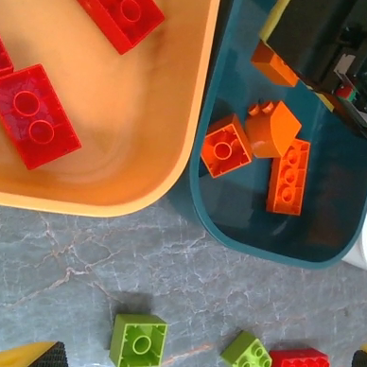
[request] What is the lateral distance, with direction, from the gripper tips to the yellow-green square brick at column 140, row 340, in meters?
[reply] Left by 0.048 meters.
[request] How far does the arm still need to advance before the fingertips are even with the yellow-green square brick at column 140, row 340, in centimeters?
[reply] 12.7 centimeters.
